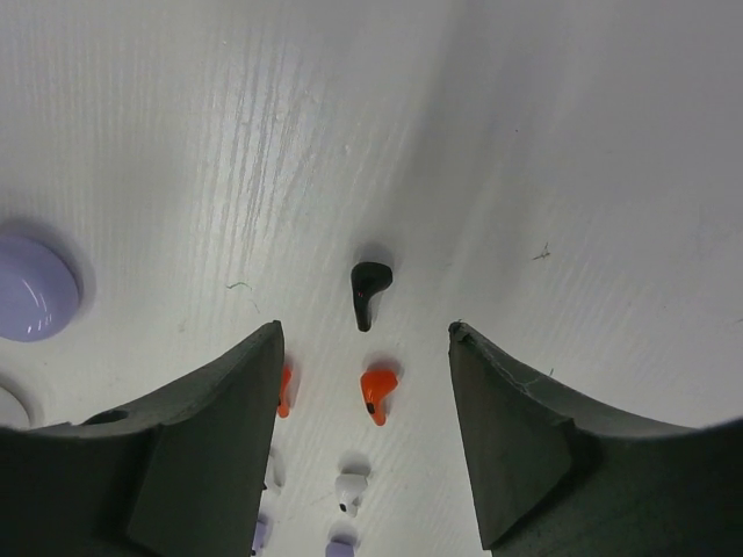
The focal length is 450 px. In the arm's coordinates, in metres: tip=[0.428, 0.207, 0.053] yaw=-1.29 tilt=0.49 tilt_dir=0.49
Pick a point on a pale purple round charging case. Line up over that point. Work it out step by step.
Pale purple round charging case: at (40, 295)
Spot straight below the gripper: (375, 291)
Gap right in the picture ≈ -0.138 m
Gap up in the picture ≈ -0.004 m
Picture right, in the arm's axes = (cos(yaw), sin(yaw)) = (cos(-1.29), sin(-1.29)) = (0.277, -0.961)
Picture up, in the arm's axes = (-sin(yaw), cos(yaw)) = (0.961, 0.277)
Move = gap right · picture right + gap up · picture up = -0.138 · (0.277, -0.961) + (-0.004) · (0.961, 0.277) = (-0.042, 0.132) m
New position = tip + move = (0.428, 0.207) + (-0.042, 0.132) = (0.386, 0.339) m
Length of the move = √((-0.042)² + 0.132²) = 0.139 m
Lined up to begin with (within 0.02 m)? 0.139 ≥ 0.02, so no
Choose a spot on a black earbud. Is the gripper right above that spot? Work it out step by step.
Black earbud: at (369, 277)
Spot straight below the gripper: (375, 291)
Gap right in the picture ≈ -0.002 m
Gap up in the picture ≈ 0.006 m
Picture right, in the arm's axes = (cos(yaw), sin(yaw)) = (cos(-1.29), sin(-1.29)) = (0.277, -0.961)
Picture up, in the arm's axes = (-sin(yaw), cos(yaw)) = (0.961, 0.277)
Move = gap right · picture right + gap up · picture up = -0.002 · (0.277, -0.961) + 0.006 · (0.961, 0.277) = (0.005, 0.004) m
New position = tip + move = (0.428, 0.207) + (0.005, 0.004) = (0.433, 0.211) m
Length of the move = √(0.005² + 0.004²) = 0.006 m
Lined up (within 0.02 m)? 0.006 < 0.02, so yes
